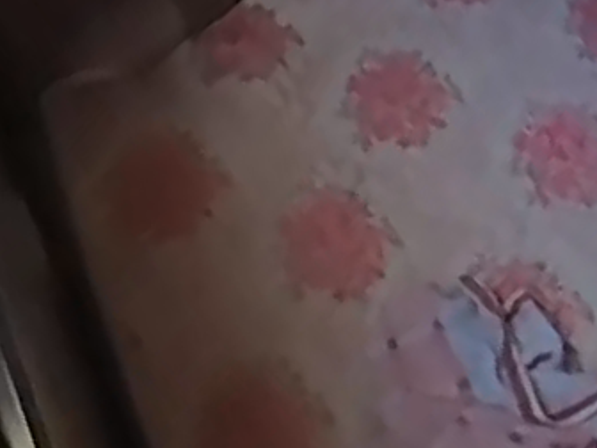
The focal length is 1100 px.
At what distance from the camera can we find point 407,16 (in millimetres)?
1299

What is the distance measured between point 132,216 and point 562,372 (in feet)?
1.58

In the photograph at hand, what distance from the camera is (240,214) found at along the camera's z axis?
1.17 meters

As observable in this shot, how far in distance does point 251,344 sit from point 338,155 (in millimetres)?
249

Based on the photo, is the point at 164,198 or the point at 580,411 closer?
the point at 580,411

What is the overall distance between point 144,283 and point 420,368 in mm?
302

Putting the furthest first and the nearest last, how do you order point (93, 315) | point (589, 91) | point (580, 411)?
point (589, 91) → point (93, 315) → point (580, 411)

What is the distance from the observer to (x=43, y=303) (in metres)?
1.11

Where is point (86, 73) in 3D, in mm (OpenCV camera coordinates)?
(-250, -177, 1302)

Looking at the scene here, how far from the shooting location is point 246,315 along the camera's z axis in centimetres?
110.0

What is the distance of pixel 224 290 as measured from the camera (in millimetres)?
1120

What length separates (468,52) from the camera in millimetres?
1278

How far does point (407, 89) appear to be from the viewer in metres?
1.24

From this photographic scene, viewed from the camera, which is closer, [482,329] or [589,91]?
[482,329]

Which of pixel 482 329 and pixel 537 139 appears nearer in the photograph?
pixel 482 329

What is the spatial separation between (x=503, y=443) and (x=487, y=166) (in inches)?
13.08

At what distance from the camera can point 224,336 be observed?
1.09 m

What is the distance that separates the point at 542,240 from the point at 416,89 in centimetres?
22.8

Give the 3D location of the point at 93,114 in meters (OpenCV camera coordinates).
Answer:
(-0.239, -0.127, 1.290)

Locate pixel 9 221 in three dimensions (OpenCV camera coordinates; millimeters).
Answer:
(-290, -3, 1115)

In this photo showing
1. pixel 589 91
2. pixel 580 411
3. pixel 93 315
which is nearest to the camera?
pixel 580 411

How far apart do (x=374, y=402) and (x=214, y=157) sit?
34.8cm

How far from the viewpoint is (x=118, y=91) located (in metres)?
1.30
